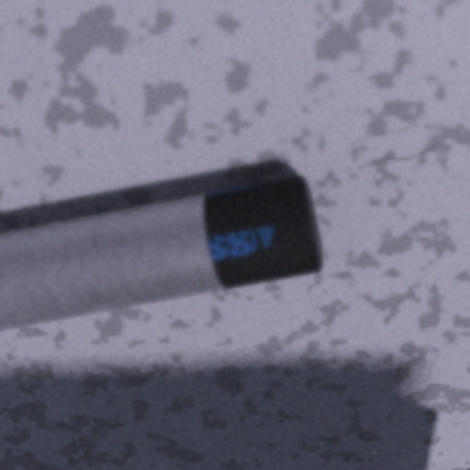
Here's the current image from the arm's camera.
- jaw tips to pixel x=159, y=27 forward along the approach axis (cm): 0.8
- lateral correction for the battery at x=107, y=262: left
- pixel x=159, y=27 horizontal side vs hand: left
